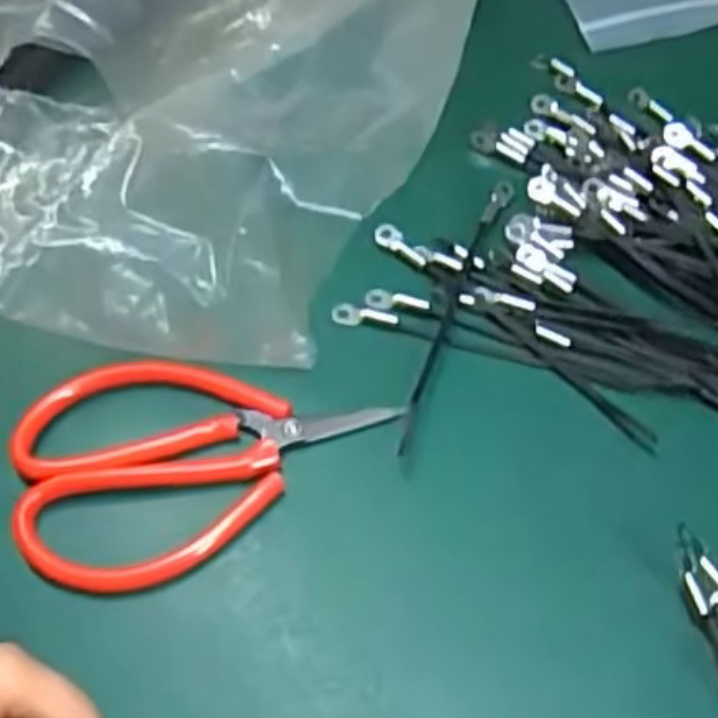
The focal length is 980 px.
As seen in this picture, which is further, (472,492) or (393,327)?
(393,327)

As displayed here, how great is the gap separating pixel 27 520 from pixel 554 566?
157mm

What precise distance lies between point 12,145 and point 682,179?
0.779ft

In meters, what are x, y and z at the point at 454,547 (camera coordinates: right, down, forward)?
(0.029, 0.057, 0.303)

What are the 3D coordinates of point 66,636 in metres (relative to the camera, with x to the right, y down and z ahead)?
(-0.081, 0.077, 0.292)

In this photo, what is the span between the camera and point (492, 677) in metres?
0.283

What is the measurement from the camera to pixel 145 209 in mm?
309

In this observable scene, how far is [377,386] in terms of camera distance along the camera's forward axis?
32.8cm

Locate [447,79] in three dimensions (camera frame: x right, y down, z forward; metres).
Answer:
(0.033, -0.104, 0.356)

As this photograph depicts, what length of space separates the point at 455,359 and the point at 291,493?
0.071 metres

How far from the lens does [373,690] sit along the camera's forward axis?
284 millimetres

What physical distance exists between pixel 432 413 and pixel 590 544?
6.4 cm

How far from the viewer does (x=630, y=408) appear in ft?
1.052

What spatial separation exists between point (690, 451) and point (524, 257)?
0.093 metres

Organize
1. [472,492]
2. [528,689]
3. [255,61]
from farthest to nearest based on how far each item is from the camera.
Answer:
[255,61]
[472,492]
[528,689]

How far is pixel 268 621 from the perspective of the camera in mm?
294

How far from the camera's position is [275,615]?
0.967 ft

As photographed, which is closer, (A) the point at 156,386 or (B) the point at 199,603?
(B) the point at 199,603

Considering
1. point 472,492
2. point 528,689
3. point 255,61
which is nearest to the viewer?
point 528,689

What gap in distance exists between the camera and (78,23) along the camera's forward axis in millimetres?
303

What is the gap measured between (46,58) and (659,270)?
21.4cm

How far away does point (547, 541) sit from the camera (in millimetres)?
302

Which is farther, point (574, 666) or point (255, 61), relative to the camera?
point (255, 61)
